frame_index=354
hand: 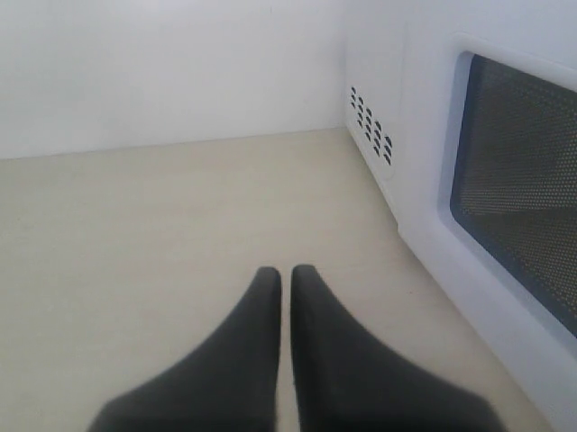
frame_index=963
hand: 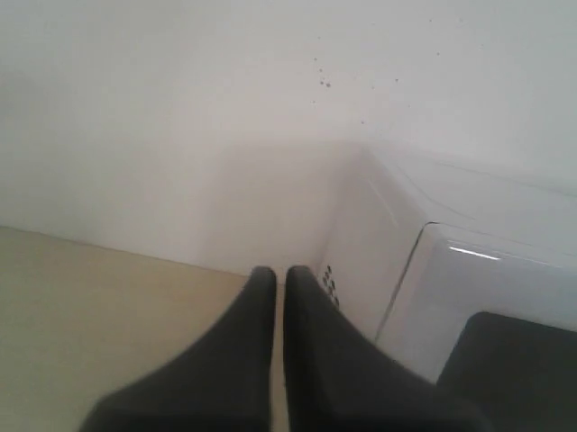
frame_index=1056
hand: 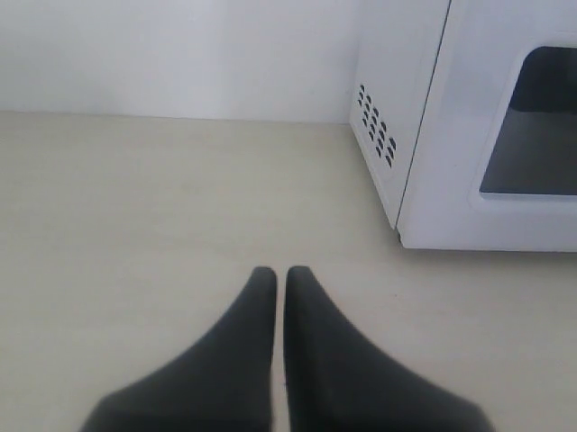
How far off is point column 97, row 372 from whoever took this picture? 301 mm
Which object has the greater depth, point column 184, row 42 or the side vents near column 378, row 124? Point column 184, row 42
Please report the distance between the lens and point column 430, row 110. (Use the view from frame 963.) 578 mm
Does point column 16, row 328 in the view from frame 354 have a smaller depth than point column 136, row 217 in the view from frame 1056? Yes
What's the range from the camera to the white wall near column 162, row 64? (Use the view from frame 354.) 593 mm
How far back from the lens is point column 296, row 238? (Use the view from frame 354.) 447 mm
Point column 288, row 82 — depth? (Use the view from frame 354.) 631 mm
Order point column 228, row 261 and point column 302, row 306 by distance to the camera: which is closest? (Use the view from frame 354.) Point column 302, row 306
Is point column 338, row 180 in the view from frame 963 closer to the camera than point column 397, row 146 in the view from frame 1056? No
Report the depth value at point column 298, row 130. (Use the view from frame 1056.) 655 mm
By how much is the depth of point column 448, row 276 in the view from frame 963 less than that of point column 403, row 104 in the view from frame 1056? 78 mm
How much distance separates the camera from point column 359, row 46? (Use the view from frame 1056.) 612 mm
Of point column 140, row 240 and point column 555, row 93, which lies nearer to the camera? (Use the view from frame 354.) Point column 555, row 93
